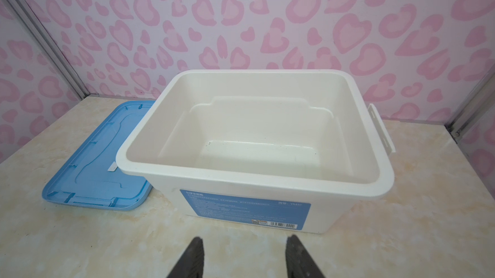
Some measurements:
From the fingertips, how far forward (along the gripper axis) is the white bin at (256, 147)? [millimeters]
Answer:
roughly 338 mm
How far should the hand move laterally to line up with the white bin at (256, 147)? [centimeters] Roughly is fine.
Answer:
right: 4 cm
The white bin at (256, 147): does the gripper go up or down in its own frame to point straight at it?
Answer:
down
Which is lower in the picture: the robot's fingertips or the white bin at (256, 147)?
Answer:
the robot's fingertips
